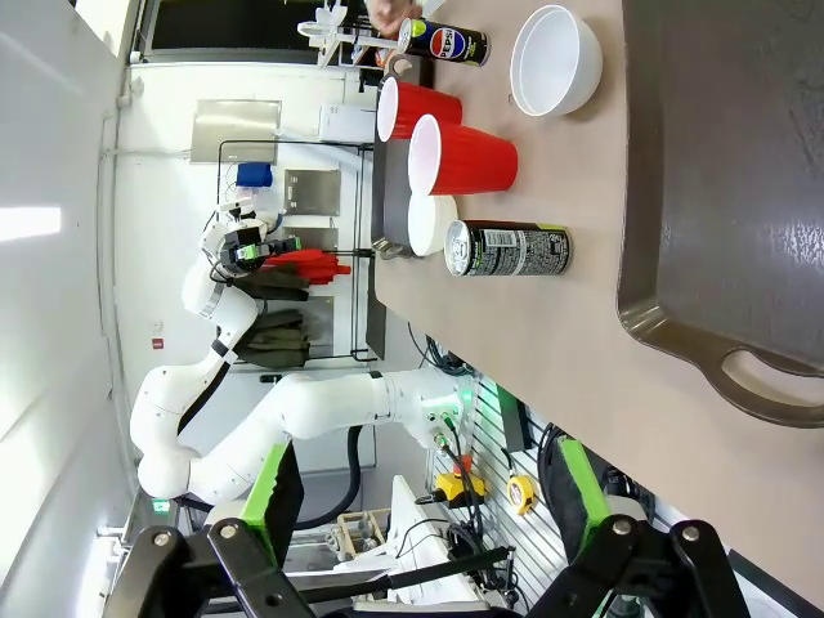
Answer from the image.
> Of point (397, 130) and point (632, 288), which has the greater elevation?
point (397, 130)
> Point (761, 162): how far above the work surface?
0 mm
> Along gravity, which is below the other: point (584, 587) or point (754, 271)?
point (754, 271)
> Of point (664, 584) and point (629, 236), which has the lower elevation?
point (629, 236)
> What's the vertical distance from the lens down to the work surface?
297 mm
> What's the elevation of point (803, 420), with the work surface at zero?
33 mm
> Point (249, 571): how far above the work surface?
302 mm
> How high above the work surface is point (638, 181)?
22 mm
